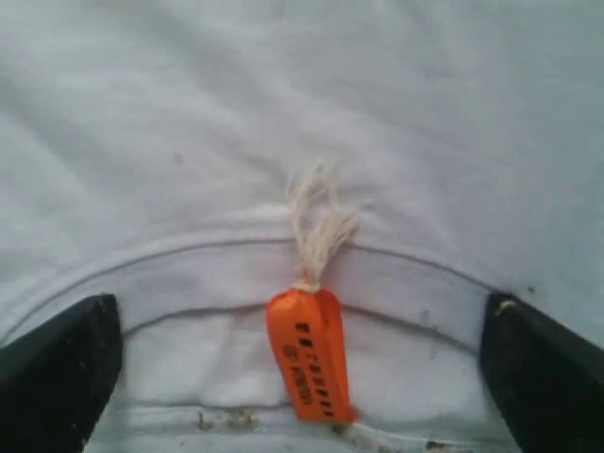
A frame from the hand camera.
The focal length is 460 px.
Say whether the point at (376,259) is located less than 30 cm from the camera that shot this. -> Yes.
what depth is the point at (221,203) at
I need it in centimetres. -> 11.3 cm.
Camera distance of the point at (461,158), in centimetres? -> 10.7 cm.
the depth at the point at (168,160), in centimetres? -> 11.0 cm.
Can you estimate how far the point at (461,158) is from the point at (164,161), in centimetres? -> 6.9 cm.
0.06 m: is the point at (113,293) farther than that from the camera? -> Yes.
